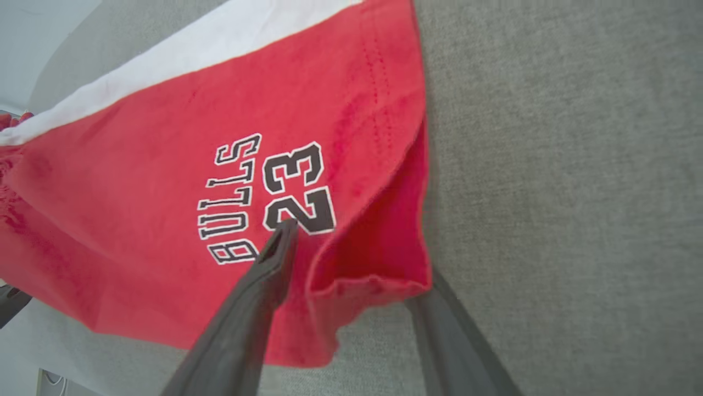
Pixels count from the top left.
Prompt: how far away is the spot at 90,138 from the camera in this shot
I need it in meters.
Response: Maybe 0.169 m.

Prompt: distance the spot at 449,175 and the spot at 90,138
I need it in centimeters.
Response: Looks like 21.9 cm.

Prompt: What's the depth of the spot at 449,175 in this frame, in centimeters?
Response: 9.4 cm or so.

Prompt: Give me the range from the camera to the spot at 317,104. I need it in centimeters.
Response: Depth: 10.9 cm.

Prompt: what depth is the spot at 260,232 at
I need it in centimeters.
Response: 10.9 cm or so.

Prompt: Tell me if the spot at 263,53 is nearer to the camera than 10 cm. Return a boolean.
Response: false

